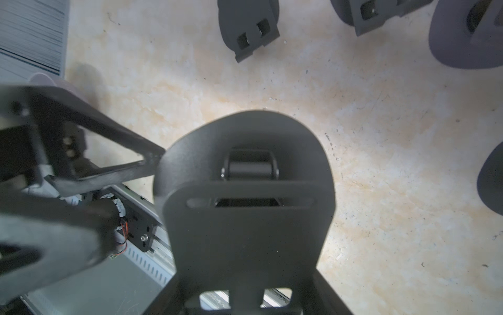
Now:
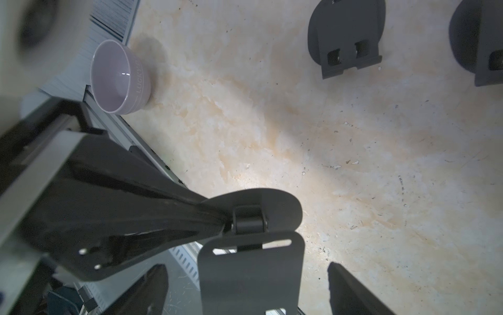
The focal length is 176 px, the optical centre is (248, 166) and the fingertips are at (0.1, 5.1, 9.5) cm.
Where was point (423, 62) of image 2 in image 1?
[317, 28]
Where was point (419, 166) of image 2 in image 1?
[339, 119]
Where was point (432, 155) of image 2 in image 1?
[346, 106]
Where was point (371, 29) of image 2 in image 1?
[266, 9]
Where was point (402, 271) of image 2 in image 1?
[351, 222]
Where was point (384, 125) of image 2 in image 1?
[301, 91]
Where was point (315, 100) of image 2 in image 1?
[240, 84]
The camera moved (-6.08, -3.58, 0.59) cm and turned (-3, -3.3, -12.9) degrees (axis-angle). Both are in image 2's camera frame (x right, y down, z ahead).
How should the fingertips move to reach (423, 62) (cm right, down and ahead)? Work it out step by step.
Match in image 1: (317, 28)
Lens distortion: small
Without the rotation = (317, 28) rotated by (3, 3.3, 12.9) degrees = (365, 30)
Disparity in x = 365 − 423 = -58 px
Pixels from centre = 365 − 248 = 117 px
Depth = (focal length × move right − pixels from centre × move ahead) ÷ disparity = (176 × (-6.08) − 117 × 0.59) ÷ (-58) = (-1070.08 − 69.03) ÷ (-58) = -1139.11 ÷ (-58) = 19.6 cm
Right of the camera ≈ 19.5 cm
Down from the camera ≈ -10.8 cm
From the fingertips = (right, down, depth) − fingertips = (19.5, -10.8, 19.6) − (0.1, 5.1, 9.5) = (19.4, -15.9, 10.1) cm
Between the fingers? no
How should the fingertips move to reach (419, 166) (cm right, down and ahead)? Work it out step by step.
Match in image 1: (339, 119)
Lens distortion: small
Without the rotation = (339, 119) rotated by (3, 3.3, 12.9) degrees = (363, 131)
Disparity in x = 363 − 419 = -56 px
Pixels from centre = 363 − 248 = 115 px
Depth = (focal length × move right − pixels from centre × move ahead) ÷ disparity = (176 × (-6.08) − 115 × 0.59) ÷ (-56) = (-1070.08 − 67.85) ÷ (-56) = -1137.93 ÷ (-56) = 20.3 cm
Right of the camera = (x − centre x) × depth ÷ focal length = (419 − 248) × 20.3 ÷ 176 = 19.7 cm
Down from the camera = (y − centre y) × depth ÷ focal length = (166 − 166) × 20.3 ÷ 176 = 0.0 cm
From the fingertips = (right, down, depth) − fingertips = (19.7, 0.0, 20.3) − (0.1, 5.1, 9.5) = (19.6, -5.1, 10.8) cm
Between the fingers? no
